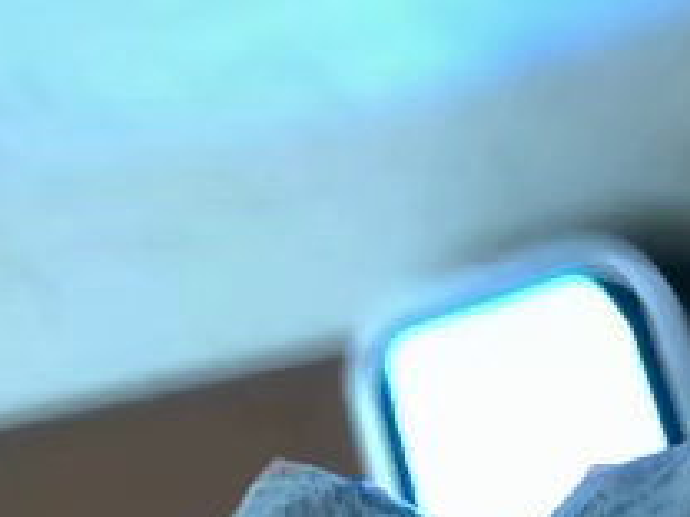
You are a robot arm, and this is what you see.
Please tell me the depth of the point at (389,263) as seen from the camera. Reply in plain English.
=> I'd estimate 0.358 m.
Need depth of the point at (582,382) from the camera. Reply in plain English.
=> Somewhere near 0.260 m.
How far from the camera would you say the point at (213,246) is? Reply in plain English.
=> Looks like 0.352 m.
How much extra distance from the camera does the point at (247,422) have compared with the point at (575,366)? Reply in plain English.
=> By about 0.143 m.
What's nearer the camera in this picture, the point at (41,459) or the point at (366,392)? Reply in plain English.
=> Pretty sure it's the point at (366,392).
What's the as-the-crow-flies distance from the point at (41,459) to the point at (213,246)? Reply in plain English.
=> Straight line: 0.144 m.
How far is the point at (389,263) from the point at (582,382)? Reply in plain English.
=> Around 0.110 m, point to point.
